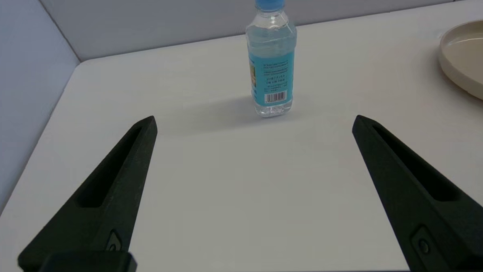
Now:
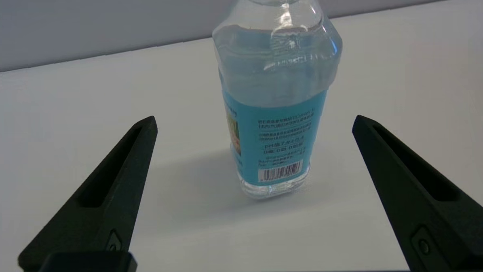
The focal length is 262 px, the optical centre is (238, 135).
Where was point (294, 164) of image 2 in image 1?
[282, 93]
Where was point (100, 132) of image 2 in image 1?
[175, 86]
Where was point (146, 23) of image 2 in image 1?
[199, 23]
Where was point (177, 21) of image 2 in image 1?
[219, 21]
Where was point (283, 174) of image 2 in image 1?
[277, 98]
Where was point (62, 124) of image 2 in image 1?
[152, 82]
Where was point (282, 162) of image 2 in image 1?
[276, 90]
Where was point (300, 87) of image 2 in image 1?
[280, 49]
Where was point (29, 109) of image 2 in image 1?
[131, 74]
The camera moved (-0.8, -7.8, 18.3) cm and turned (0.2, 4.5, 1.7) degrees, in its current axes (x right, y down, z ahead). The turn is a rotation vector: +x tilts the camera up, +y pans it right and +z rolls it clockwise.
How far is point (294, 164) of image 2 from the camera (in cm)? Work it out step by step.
In image 1: (282, 93)
Lens distortion: small
Without the rotation = (282, 93) rotated by (-0.2, -4.5, -1.7) degrees = (260, 93)
Shift in y = 93 - 164 = -71 px
Pixels from centre = 93 - 135 = -42 px
Depth = (focal length * move down - pixels from centre * move ahead) / shift = (262 * (-7.8) - (-42) * 18.3) / (-71) = (-2043.6 - (-768.6)) / (-71) = -1275 / (-71) = 18.0 cm
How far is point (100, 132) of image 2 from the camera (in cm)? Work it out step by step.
In image 1: (175, 86)
Lens distortion: small
Without the rotation = (175, 86) rotated by (-0.2, -4.5, -1.7) degrees = (151, 88)
Shift in x = 151 - 100 = 51 px
Pixels from centre = 151 - 238 = -87 px
Depth = (focal length * move right - pixels from centre * move ahead) / shift = (262 * (-0.8) - (-87) * 18.3) / 51 = (-209.6 - (-1592.1)) / 51 = 1382.5 / 51 = 27.1 cm
